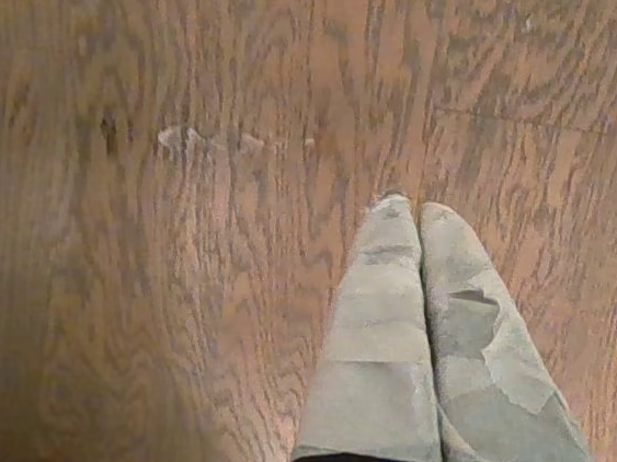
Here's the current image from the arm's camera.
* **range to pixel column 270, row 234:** 51.7 cm
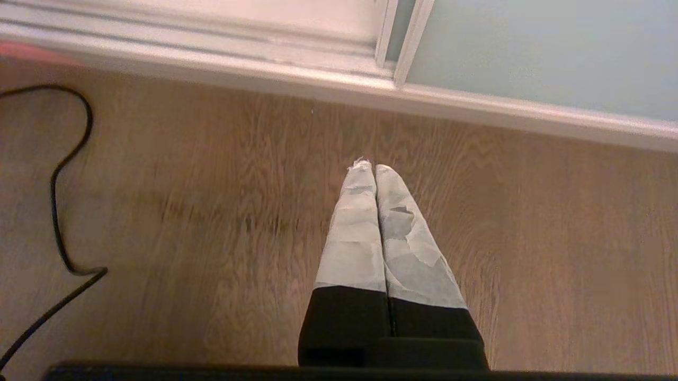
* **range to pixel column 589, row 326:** 62.5 cm
